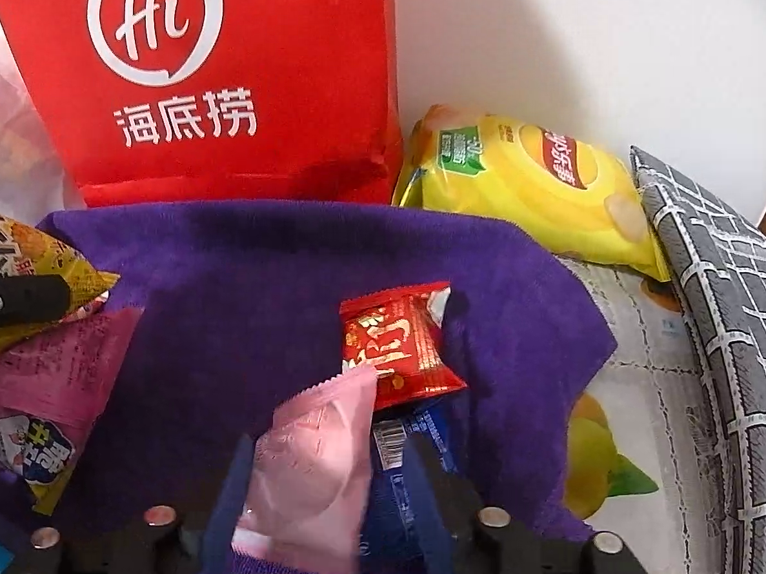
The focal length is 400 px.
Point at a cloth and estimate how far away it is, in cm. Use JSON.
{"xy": [222, 287], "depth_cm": 21.9}
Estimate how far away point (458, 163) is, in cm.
20.1
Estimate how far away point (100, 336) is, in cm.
15.7
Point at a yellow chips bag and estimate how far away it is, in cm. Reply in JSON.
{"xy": [531, 184], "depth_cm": 19.7}
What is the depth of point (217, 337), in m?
0.200
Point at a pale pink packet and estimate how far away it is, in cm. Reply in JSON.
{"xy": [313, 469], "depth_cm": 10.4}
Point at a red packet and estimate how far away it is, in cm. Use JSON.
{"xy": [396, 347], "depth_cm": 15.8}
